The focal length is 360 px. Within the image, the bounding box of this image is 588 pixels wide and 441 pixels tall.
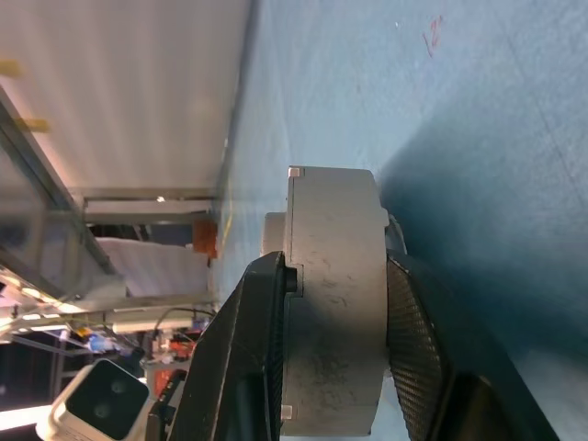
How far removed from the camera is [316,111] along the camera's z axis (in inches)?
10.15

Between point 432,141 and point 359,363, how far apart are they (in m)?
0.09

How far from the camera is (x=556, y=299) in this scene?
3.34 inches

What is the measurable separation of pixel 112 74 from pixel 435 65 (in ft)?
2.27

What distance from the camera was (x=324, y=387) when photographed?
86 mm

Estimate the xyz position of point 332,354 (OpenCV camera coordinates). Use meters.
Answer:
(0.010, 0.031, 0.085)

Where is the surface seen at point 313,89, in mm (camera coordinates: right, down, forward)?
(17, -95, 262)

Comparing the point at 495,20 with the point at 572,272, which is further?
the point at 495,20

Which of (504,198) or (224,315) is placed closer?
(224,315)

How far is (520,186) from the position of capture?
0.10 metres

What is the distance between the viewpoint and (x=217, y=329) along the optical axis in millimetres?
68

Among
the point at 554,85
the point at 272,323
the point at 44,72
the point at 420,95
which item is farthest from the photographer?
the point at 44,72

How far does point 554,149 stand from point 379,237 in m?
0.05

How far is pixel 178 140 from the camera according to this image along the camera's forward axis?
0.85 m

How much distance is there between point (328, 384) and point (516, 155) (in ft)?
0.25

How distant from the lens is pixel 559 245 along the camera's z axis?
8.5 centimetres

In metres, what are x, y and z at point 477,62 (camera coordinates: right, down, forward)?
(0.057, -0.049, 0.111)

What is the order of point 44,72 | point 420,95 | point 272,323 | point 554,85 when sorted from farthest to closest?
point 44,72 > point 420,95 > point 554,85 > point 272,323

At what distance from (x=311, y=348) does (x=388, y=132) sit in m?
0.11

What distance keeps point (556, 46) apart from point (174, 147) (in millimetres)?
866

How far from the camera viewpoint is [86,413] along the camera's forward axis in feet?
0.64

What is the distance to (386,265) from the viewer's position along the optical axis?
3.45 inches
